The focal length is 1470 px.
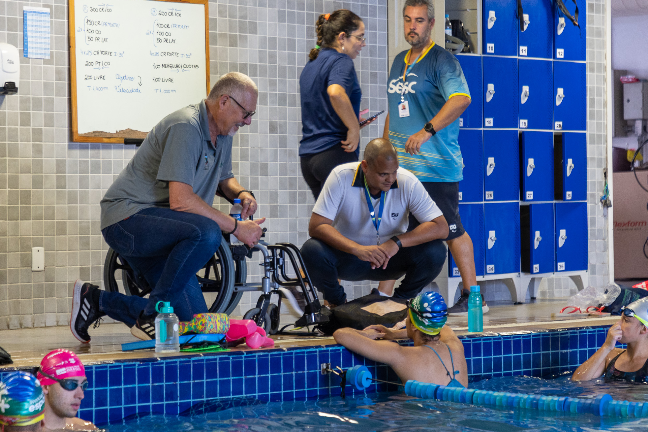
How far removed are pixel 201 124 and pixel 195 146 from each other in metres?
0.20

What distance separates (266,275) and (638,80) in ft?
35.5

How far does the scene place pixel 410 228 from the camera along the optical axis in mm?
8258

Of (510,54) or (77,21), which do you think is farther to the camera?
(510,54)

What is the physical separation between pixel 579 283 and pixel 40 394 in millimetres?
7926

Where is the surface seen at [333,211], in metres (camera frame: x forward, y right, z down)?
(7.32, 0.05, -0.02)

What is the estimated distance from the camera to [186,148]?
19.5 ft

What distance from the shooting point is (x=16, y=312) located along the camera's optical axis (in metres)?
8.79

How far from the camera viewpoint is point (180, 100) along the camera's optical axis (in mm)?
9688

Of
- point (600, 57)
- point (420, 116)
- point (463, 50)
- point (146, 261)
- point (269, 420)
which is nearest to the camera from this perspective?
point (269, 420)

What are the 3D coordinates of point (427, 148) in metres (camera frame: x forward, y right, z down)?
(8.48, 0.60, -0.39)

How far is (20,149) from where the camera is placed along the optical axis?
886 centimetres

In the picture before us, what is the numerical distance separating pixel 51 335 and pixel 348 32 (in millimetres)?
2319

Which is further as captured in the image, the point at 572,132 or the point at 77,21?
the point at 572,132

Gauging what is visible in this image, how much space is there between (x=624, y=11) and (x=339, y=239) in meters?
10.2

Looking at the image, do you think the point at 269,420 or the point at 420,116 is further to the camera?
the point at 420,116

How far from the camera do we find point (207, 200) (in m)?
6.62

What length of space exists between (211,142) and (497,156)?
15.6 ft

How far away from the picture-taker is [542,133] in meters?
11.1

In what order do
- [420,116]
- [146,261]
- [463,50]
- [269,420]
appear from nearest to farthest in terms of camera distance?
[269,420]
[146,261]
[420,116]
[463,50]

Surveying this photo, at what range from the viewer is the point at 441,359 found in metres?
5.69

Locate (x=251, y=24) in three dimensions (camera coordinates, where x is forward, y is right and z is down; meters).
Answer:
(10.08, -0.50, -1.31)

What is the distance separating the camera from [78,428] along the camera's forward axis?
4659 mm
